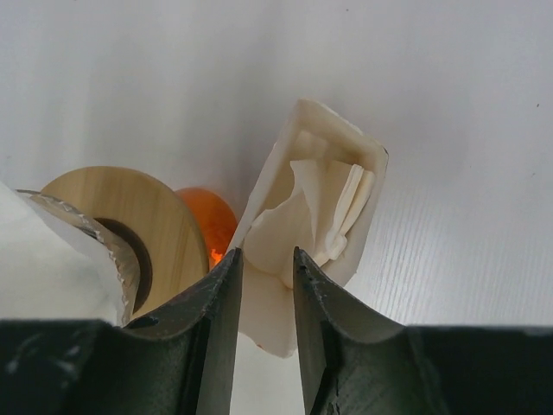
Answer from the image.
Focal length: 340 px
In the comparison between point (455, 288) and point (372, 186), the closer to the camera is point (372, 186).
Along the depth axis, point (459, 18) lies beyond point (103, 188) by 8.7 cm.
The distance from the camera to point (60, 83) minus the distance to point (546, 209) comes out to 5.8 cm.
